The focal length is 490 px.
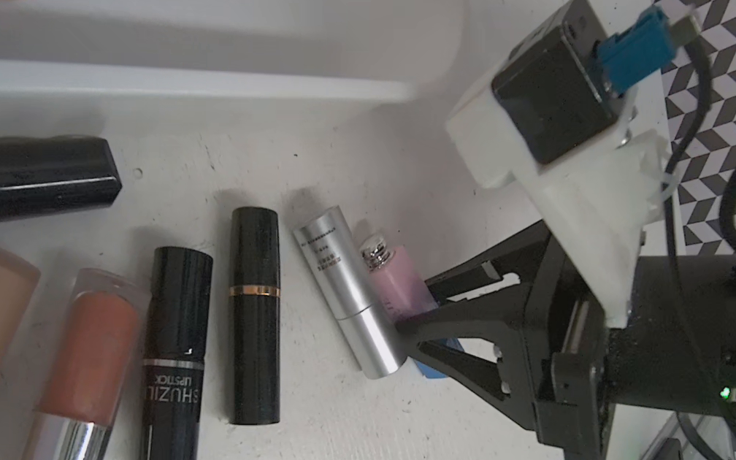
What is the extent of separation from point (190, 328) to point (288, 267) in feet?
0.209

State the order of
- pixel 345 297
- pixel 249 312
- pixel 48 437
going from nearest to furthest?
pixel 48 437 → pixel 249 312 → pixel 345 297

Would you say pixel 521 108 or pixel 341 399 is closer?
pixel 521 108

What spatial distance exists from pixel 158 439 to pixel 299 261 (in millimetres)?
100

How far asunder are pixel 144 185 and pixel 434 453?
0.201 meters

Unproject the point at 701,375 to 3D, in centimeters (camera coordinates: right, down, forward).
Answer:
(11.6, 4.8, 17.2)

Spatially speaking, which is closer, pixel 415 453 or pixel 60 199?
pixel 60 199

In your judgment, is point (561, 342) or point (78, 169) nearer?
point (78, 169)

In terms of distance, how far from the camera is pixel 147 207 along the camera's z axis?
185 millimetres

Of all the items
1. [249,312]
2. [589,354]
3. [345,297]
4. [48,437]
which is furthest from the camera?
[345,297]

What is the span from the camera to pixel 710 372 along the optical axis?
16.9cm

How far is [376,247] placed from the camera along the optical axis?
0.806ft

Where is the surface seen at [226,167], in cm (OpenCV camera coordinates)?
(-5.9, -2.3, 21.3)

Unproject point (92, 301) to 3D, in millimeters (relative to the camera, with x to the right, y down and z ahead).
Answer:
(-90, 22, 154)

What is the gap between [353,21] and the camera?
268 mm

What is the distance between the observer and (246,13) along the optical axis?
0.234m

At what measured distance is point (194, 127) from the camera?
0.191 m

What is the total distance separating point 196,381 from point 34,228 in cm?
7.1

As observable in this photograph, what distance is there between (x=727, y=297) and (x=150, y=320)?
199 millimetres

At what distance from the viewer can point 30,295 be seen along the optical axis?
0.141 metres

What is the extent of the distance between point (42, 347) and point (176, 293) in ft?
0.150

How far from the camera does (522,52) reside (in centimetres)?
16.0

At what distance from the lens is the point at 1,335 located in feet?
0.434
